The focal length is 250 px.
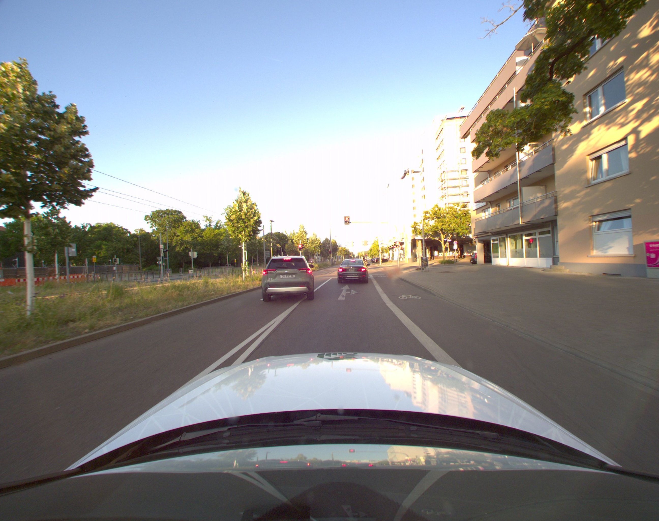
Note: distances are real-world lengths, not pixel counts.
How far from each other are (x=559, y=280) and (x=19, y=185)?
16374mm

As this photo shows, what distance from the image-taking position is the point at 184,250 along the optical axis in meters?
63.8

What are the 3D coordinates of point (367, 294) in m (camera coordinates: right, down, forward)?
(1.34, 1.41, 9.98)

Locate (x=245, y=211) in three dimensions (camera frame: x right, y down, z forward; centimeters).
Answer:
(-559, -295, 1556)

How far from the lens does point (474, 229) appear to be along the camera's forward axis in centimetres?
2647

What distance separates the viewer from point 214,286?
1244 cm

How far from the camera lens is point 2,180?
16.6 ft

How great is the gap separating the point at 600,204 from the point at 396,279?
1013 cm

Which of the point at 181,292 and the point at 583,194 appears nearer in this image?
the point at 181,292

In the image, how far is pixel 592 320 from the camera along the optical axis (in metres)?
4.94

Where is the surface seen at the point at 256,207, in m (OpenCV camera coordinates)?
(-5.03, -3.27, 15.94)

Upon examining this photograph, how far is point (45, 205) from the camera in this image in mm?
6150

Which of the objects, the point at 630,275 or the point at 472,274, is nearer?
the point at 630,275

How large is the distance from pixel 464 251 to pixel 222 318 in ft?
189

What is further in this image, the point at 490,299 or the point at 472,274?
the point at 472,274

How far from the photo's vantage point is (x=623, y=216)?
10225mm

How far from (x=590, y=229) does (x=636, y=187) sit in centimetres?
250

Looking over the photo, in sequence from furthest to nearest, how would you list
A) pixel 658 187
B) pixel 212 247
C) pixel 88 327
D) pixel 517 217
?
1. pixel 212 247
2. pixel 517 217
3. pixel 658 187
4. pixel 88 327

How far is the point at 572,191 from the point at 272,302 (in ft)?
49.7

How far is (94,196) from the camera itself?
22.3 ft

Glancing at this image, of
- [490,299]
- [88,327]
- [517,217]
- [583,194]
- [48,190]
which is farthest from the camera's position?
[517,217]

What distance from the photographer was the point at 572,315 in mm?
5341

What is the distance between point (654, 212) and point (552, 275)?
12.4ft
